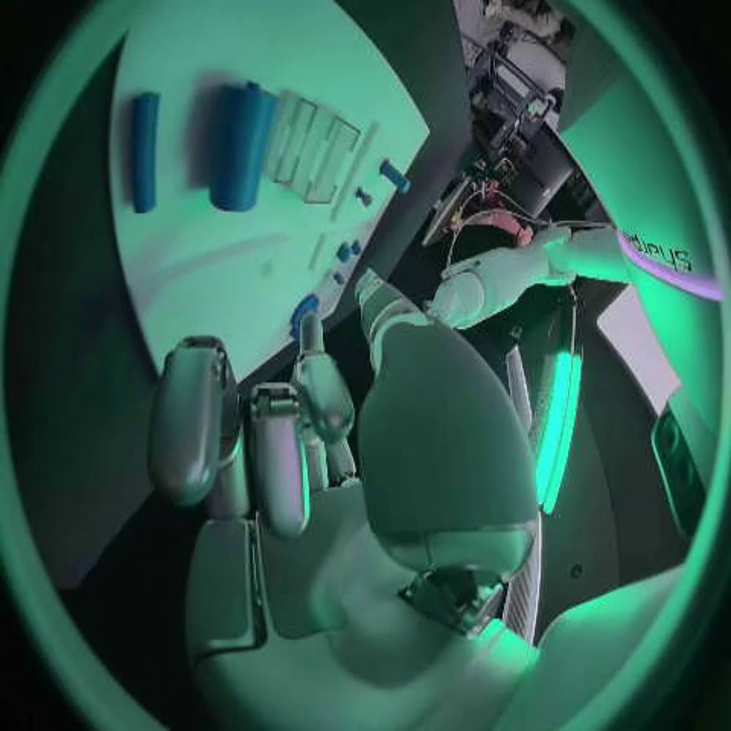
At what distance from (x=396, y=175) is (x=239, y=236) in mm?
202

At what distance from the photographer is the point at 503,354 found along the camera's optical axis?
7.942 feet

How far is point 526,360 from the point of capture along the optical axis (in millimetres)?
2221

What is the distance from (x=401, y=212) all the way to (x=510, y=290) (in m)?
0.284

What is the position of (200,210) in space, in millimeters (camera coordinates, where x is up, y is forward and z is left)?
(86, 101, 111)

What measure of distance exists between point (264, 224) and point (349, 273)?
291mm

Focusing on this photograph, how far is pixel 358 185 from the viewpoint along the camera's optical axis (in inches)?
8.72

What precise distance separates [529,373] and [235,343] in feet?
10.046

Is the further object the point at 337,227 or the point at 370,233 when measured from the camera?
the point at 370,233

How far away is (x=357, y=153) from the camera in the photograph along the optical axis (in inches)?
7.18

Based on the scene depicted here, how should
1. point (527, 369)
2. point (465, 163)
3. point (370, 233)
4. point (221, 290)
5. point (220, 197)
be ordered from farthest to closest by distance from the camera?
1. point (527, 369)
2. point (465, 163)
3. point (370, 233)
4. point (221, 290)
5. point (220, 197)

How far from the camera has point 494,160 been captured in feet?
1.368

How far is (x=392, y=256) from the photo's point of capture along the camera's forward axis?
2.184 feet

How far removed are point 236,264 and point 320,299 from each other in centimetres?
24.3

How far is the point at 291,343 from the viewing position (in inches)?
16.70

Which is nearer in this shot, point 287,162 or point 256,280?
point 287,162

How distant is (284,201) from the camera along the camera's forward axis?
0.162 meters

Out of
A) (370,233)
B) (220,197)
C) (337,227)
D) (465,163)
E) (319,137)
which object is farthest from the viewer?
(465,163)

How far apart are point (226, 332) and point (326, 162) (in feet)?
0.589

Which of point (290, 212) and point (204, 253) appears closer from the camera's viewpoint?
point (204, 253)

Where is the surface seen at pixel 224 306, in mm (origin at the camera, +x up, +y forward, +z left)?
(48, 181, 139)

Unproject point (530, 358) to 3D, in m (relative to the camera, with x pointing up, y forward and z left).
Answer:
(0.068, 2.187, -2.296)

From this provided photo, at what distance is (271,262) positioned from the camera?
20.5 cm
